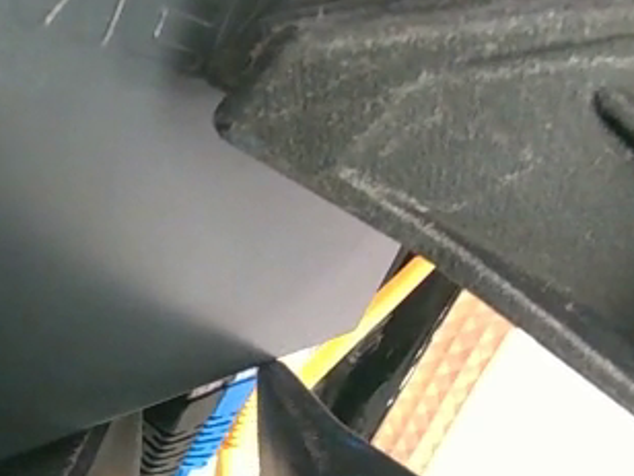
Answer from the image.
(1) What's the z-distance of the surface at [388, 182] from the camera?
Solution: The camera is 8.4 centimeters from the surface at [388, 182].
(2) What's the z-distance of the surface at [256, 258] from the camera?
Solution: The camera is 11.5 centimeters from the surface at [256, 258].
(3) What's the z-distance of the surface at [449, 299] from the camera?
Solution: The camera is 24.8 centimeters from the surface at [449, 299].
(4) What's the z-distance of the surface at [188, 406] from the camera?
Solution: The camera is 14.4 centimeters from the surface at [188, 406].
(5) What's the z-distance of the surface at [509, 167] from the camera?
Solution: The camera is 8.7 centimeters from the surface at [509, 167].
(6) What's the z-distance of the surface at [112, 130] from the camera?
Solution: The camera is 7.2 centimeters from the surface at [112, 130].
